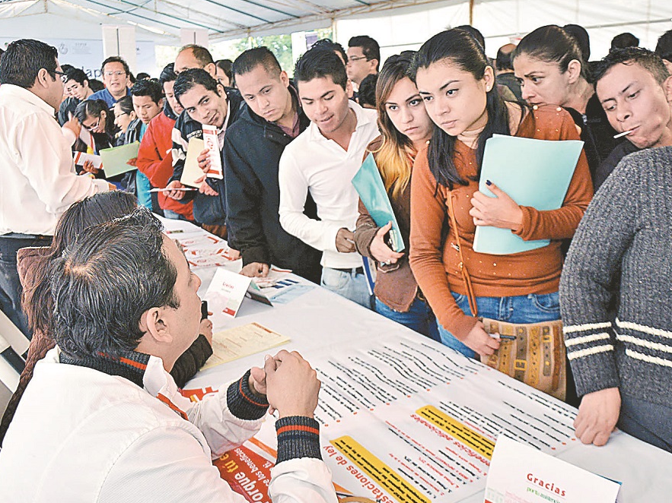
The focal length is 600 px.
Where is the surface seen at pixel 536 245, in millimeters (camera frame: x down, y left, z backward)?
(-16, -512, -1512)

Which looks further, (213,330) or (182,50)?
(182,50)

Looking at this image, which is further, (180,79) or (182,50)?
(182,50)

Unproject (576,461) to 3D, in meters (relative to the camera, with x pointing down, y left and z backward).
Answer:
(0.38, -0.44, -1.07)

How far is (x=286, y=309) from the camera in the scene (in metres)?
1.99

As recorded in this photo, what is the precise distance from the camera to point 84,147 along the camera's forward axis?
5.06 metres

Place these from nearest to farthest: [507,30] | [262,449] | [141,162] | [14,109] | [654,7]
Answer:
[262,449] → [14,109] → [141,162] → [654,7] → [507,30]

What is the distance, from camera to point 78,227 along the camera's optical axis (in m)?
1.23

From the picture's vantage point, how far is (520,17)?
8.61 meters

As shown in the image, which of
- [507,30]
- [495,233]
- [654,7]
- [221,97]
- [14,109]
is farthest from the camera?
[507,30]

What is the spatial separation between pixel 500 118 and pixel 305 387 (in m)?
0.91

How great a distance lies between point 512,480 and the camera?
2.98 ft

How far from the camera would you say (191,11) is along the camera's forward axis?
15215mm

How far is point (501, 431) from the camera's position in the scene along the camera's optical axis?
119cm

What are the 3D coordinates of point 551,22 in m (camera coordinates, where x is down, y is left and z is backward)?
(-3.17, -2.98, -8.20)

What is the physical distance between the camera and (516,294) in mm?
1523

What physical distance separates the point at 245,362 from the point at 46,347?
53 centimetres

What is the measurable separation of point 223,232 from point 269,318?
144cm

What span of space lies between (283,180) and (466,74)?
0.95 meters

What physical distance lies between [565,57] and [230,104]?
63.9 inches

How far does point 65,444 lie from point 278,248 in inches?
69.7

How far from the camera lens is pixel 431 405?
1.30 m

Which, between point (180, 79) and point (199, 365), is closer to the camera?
point (199, 365)
